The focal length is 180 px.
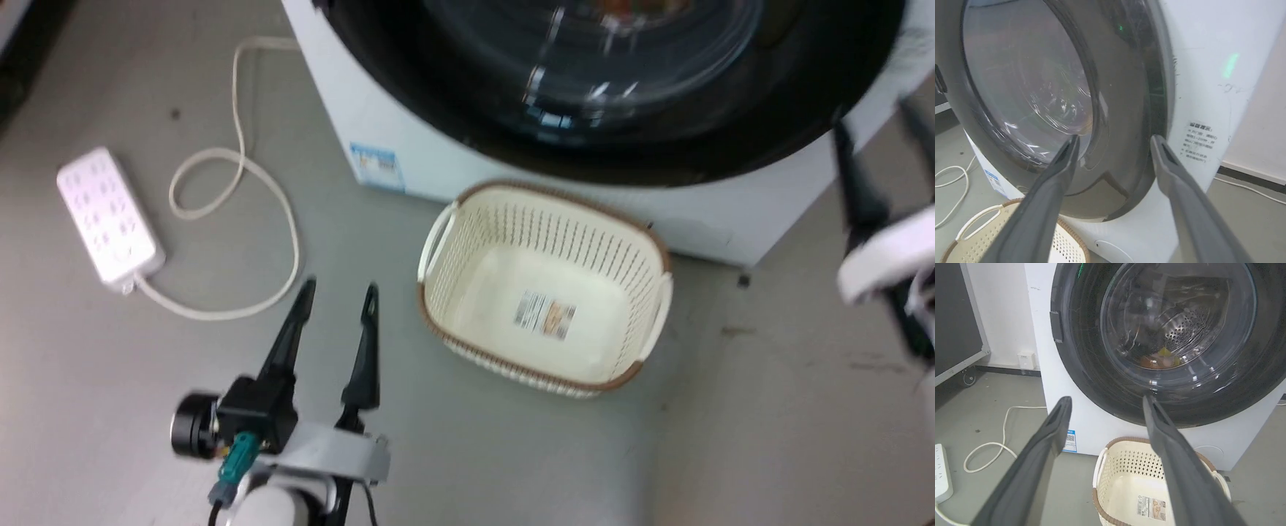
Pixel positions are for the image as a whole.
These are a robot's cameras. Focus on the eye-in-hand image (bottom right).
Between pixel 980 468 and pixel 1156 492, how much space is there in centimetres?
59.8

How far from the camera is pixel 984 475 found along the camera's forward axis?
585 mm

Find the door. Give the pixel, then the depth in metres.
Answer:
[1082,373], 0.415 metres

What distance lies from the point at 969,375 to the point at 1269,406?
136.5 centimetres

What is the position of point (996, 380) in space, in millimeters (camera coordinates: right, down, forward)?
(-719, -88, 1104)

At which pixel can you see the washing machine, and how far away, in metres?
(1044, 372), 0.462 metres

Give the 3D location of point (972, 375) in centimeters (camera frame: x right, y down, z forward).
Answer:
(-82.2, -11.2, 103.7)

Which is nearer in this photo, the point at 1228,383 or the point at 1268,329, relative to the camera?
the point at 1268,329

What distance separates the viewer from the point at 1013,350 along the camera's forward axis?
1061 millimetres

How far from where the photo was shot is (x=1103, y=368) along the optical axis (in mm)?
423

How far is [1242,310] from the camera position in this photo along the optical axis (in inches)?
13.70

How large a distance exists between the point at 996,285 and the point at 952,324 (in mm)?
282

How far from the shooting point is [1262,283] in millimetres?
291

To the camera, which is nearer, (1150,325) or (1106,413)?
(1150,325)

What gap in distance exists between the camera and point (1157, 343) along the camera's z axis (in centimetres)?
42.7

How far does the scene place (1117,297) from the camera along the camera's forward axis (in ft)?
1.208

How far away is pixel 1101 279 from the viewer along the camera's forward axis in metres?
0.337

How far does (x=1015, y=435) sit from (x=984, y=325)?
0.701 m

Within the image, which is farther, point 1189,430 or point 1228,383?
point 1189,430
